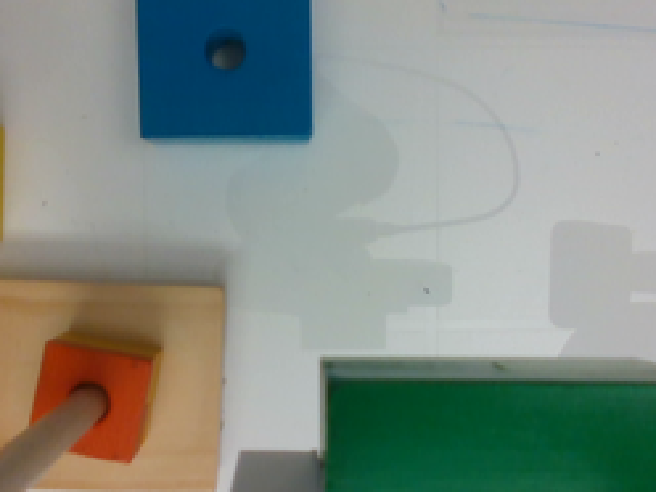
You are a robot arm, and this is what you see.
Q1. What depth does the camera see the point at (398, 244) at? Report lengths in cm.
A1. Close to 35.8 centimetres.

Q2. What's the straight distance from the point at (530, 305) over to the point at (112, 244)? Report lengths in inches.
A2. The distance is about 7.3 inches.

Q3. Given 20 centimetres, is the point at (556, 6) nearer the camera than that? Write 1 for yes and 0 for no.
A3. 0

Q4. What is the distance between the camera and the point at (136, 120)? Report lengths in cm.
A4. Roughly 35.2 centimetres from the viewpoint.

